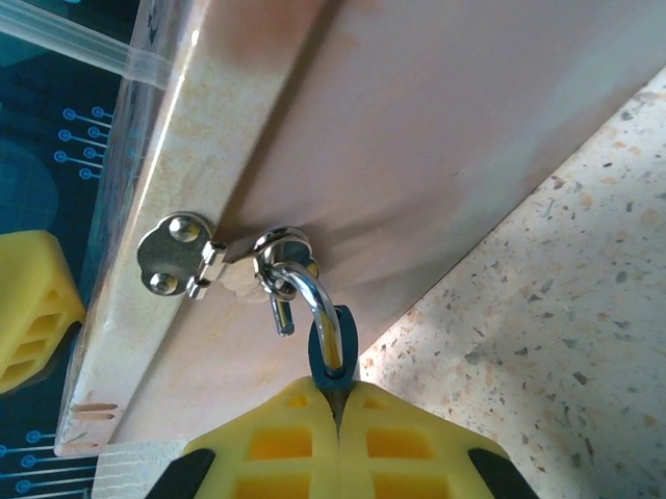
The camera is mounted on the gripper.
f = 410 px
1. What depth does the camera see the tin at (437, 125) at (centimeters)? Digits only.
7.4
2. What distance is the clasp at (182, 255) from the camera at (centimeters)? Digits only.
7.4
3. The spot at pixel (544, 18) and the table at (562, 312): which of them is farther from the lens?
table at (562, 312)
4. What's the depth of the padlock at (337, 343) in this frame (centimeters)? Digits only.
8.5
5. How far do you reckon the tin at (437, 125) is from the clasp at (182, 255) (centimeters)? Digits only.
5.2
